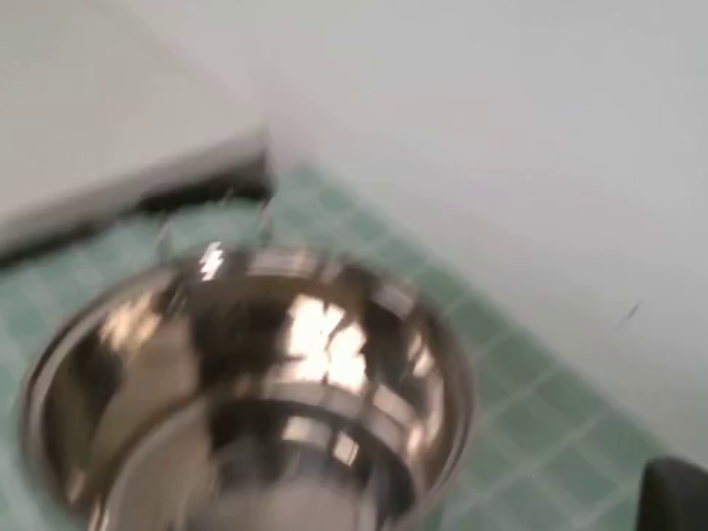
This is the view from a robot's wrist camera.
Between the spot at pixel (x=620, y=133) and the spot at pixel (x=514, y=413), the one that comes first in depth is the spot at pixel (x=620, y=133).
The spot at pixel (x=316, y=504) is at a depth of 535 millimetres.
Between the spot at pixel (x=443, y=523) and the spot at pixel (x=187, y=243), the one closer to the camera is the spot at pixel (x=443, y=523).
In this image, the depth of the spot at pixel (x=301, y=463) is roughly 553 millimetres.
